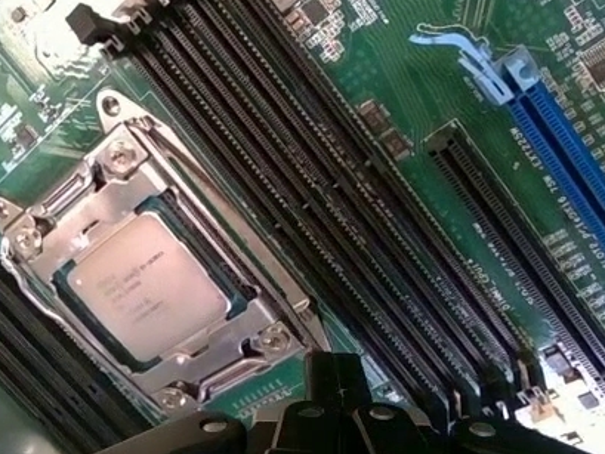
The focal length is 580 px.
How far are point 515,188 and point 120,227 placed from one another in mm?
108

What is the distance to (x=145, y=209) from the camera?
16.4cm

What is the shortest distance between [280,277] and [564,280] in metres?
0.07

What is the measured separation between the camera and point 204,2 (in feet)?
0.45

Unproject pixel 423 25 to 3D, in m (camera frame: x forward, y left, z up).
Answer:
(0.136, -0.028, 0.047)

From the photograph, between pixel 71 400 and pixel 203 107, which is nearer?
pixel 203 107

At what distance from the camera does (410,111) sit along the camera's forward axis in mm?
144

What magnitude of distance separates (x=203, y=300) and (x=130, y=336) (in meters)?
0.03

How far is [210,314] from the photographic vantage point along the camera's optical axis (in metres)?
0.17

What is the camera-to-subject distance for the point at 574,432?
0.17 m

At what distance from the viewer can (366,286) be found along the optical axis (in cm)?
16.1

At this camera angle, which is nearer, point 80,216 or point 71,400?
point 80,216

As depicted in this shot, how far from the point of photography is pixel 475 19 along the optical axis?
0.13m

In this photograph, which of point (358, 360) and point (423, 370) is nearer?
point (358, 360)

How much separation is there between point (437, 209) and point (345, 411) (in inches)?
2.36

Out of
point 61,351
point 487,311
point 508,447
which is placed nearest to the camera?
point 508,447

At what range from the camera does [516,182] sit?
5.74 inches

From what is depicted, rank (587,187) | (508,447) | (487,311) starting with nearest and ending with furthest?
(508,447)
(587,187)
(487,311)

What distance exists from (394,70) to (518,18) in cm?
3.0

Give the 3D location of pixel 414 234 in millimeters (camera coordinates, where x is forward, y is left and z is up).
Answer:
(153, -29, -2)

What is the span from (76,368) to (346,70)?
0.14 meters

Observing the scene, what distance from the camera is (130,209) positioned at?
164 mm

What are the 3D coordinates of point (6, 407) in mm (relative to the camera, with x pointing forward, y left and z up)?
(220, 113, -69)
